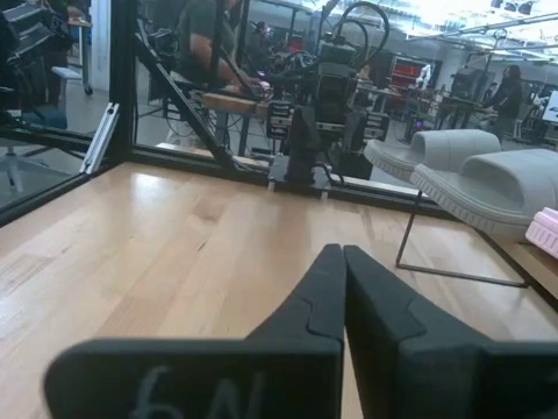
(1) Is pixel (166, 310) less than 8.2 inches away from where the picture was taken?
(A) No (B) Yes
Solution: (A) No
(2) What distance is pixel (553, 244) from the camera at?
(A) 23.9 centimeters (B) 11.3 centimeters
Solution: (A) 23.9 centimeters
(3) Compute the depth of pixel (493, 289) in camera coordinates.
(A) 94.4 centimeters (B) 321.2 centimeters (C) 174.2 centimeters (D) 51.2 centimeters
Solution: (D) 51.2 centimeters
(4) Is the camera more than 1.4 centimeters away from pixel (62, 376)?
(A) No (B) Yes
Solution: (B) Yes
